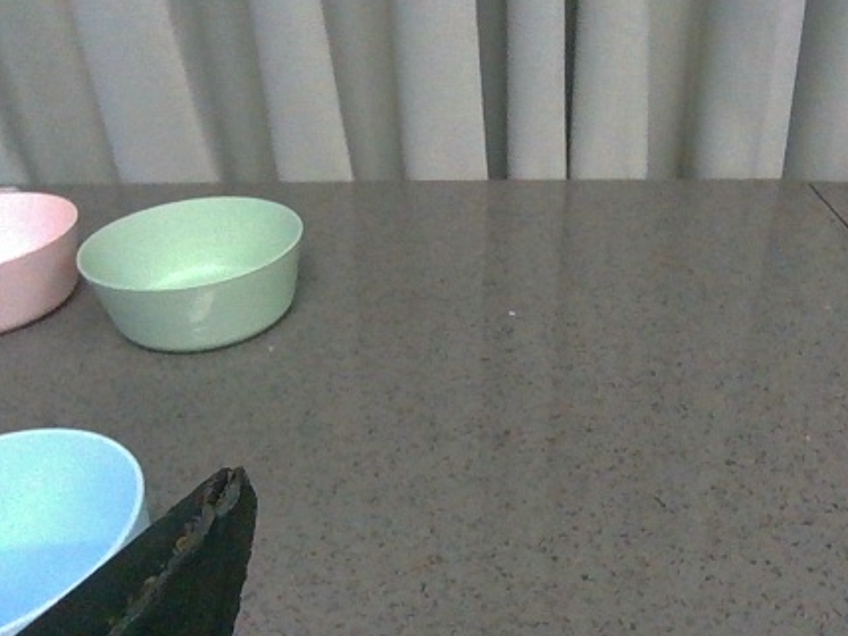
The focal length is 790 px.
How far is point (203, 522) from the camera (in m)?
0.085
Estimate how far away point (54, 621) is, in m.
0.070
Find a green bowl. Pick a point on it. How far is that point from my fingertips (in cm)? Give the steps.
Where the fingertips would meet: at (548, 483), depth ≈ 10.0 cm
Green bowl: at (211, 292), depth ≈ 38.3 cm
Ahead = object depth − fingertip depth = 38.3 − 10.0 = 28.3 cm
Right of the fingertips ≈ -14.2 cm
Down from the fingertips ≈ -2.9 cm
Total distance = √(ahead² + right² + down²) = √(28.3² + (-14.2)² + (-2.9)²) = 31.8 cm
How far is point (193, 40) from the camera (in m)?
0.599
